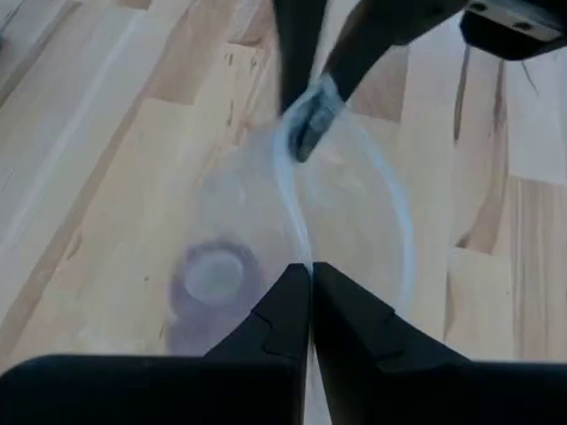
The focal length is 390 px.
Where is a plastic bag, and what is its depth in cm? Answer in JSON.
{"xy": [244, 241], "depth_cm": 27.6}
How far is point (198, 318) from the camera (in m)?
0.251
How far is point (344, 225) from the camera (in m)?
0.281
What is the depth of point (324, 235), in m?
0.278
